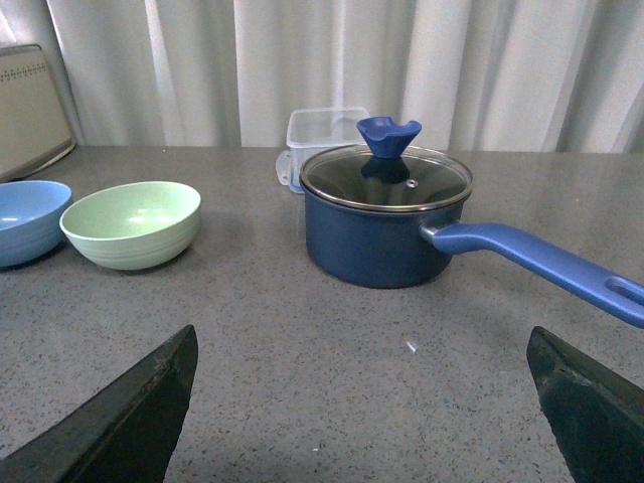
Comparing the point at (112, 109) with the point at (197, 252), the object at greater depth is the point at (112, 109).
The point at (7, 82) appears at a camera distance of 600 millimeters.
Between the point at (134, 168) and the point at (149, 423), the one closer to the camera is the point at (149, 423).
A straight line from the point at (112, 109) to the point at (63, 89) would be 92 millimeters long.
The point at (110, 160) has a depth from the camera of 704 millimeters.
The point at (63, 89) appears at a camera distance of 729 millimeters.
